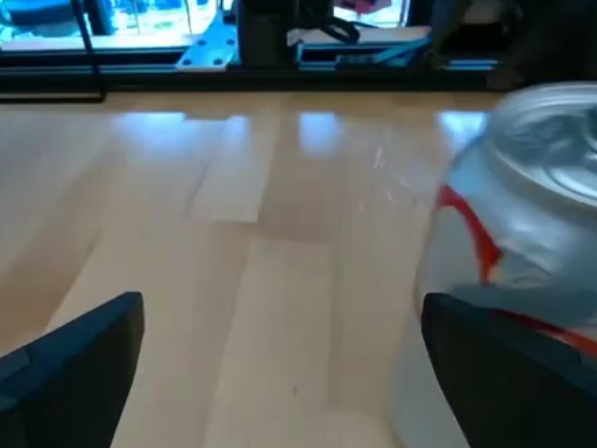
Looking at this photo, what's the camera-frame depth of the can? Roughly 88mm
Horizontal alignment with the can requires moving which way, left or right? Right
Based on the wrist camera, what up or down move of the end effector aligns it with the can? 22mm up
